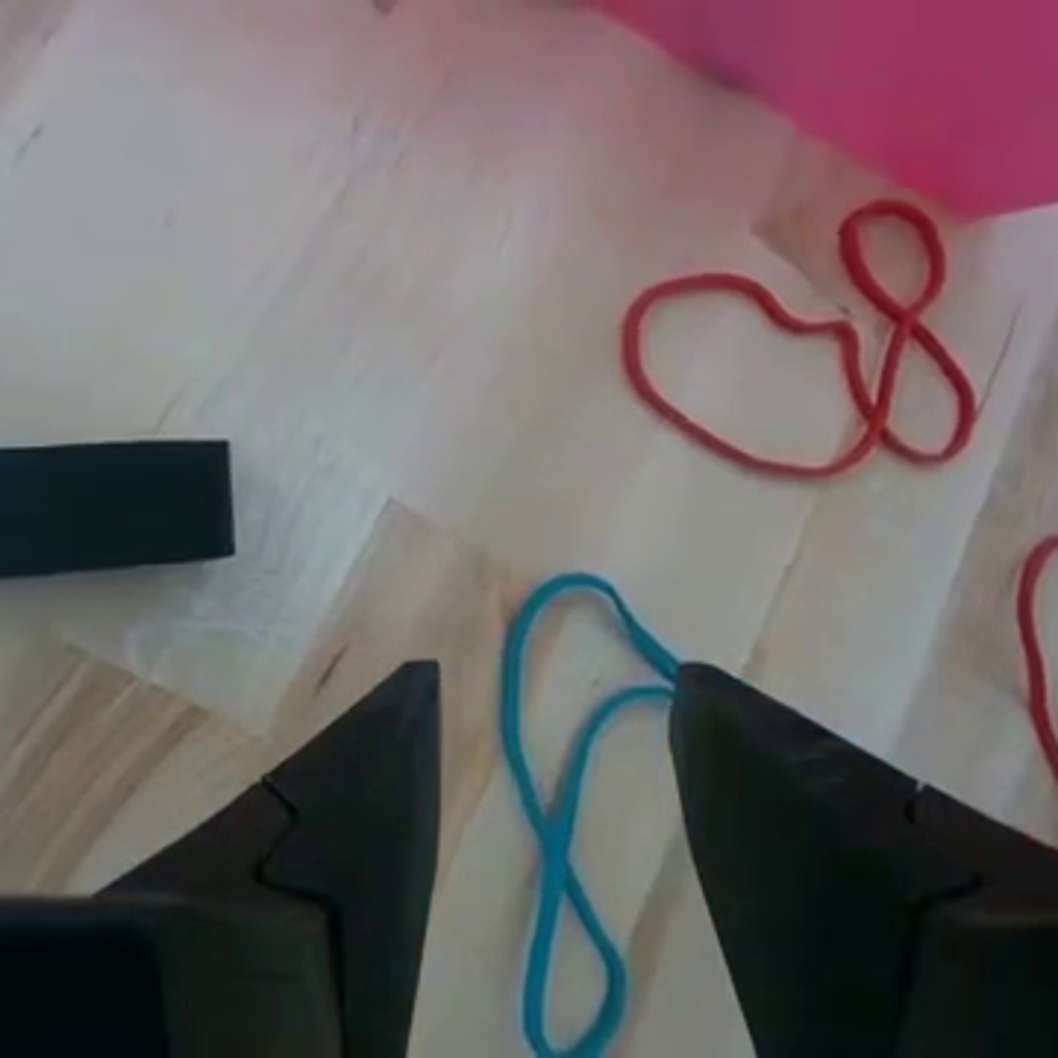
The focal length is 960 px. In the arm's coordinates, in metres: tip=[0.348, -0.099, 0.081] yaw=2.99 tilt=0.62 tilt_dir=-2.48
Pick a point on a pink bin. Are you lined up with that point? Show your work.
Pink bin: pixel (1018, 104)
Where the gripper would land if it went straight down: (360, 675)
Error right in the image ≈ 0.117 m
Error up in the image ≈ 0.110 m
Image right, in the arm's axes = (cos(yaw), sin(yaw)) = (cos(2.99), sin(2.99)) = (-0.989, 0.151)
Image up, in the arm's axes = (-sin(yaw), cos(yaw)) = (-0.151, -0.989)
Move = error right × image right + error up × image up = 0.117 × (-0.989, 0.151) + 0.110 × (-0.151, -0.989) = (-0.132, -0.091) m
Target = tip + move = (0.348, -0.099) + (-0.132, -0.091) = (0.216, -0.190) m
Distance to move = √((-0.132)² + (-0.091)²) = 0.160 m
Lined up (within 0.02 m)? 0.160 ≥ 0.02, so no
